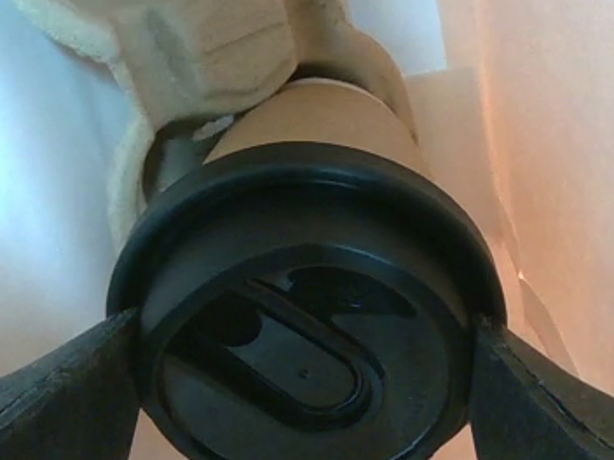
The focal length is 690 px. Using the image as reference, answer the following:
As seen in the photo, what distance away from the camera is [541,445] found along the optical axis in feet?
0.306

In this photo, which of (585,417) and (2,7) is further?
(2,7)

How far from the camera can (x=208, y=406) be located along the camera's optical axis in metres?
0.145

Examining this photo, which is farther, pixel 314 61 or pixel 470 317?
pixel 314 61

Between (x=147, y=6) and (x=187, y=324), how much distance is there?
0.351ft

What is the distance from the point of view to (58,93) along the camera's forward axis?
221 millimetres

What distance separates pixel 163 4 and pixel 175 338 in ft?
0.355

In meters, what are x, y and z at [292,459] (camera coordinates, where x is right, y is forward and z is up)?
(-0.003, 0.151, -0.051)

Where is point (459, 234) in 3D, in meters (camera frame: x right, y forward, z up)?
(0.031, 0.136, -0.001)

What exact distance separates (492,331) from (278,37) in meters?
0.118

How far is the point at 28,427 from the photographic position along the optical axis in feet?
0.303

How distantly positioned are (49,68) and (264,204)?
0.399 ft

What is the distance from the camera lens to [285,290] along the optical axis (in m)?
0.133

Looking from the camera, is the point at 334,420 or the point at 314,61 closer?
the point at 334,420

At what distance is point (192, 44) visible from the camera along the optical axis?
201 millimetres

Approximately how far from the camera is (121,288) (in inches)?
5.57

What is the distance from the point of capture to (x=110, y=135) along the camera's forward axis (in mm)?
232

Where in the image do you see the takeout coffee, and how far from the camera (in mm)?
[306, 356], 140 mm
